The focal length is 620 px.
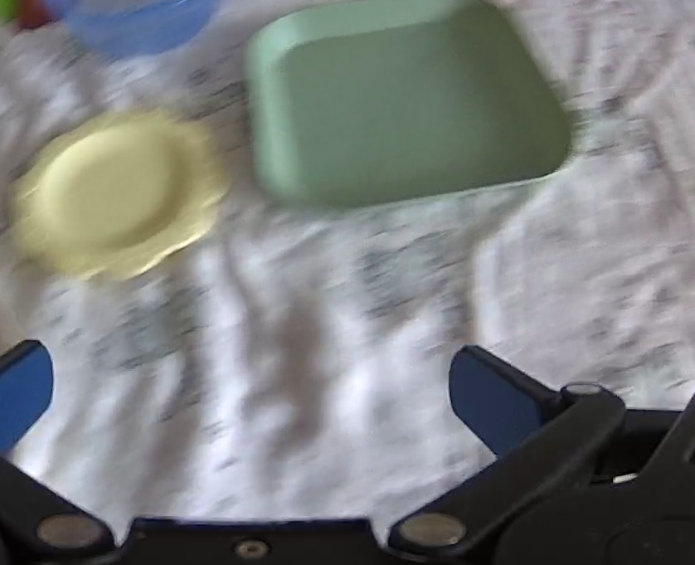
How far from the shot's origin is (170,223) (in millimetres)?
252

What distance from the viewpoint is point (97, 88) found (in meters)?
0.306

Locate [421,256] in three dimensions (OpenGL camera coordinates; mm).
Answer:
(29, 10, -243)

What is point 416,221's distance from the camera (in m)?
0.252

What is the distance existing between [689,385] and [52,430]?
0.782ft

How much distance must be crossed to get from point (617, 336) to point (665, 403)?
0.033m

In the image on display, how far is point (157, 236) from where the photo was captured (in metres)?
0.246

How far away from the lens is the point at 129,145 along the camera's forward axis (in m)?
0.278

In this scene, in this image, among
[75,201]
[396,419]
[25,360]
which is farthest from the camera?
[75,201]

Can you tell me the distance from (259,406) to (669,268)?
0.171 m

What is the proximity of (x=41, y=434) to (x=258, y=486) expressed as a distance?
0.085 metres

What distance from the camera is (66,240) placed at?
0.810 ft

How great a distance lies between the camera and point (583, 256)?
0.237 metres

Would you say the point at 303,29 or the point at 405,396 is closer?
the point at 405,396

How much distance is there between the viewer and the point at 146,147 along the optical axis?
27.7 cm

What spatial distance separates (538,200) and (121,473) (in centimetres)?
19.6

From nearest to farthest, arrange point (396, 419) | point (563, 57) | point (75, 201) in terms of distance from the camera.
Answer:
point (396, 419), point (75, 201), point (563, 57)

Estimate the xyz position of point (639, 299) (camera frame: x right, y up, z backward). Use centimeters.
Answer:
(11.6, -0.9, -22.5)

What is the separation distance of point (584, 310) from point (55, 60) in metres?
0.321

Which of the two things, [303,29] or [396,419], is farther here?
[303,29]

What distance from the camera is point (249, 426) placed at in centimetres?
21.0

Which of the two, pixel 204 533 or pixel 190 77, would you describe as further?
pixel 190 77

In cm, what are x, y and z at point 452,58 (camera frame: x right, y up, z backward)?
(5.6, 11.3, -30.0)
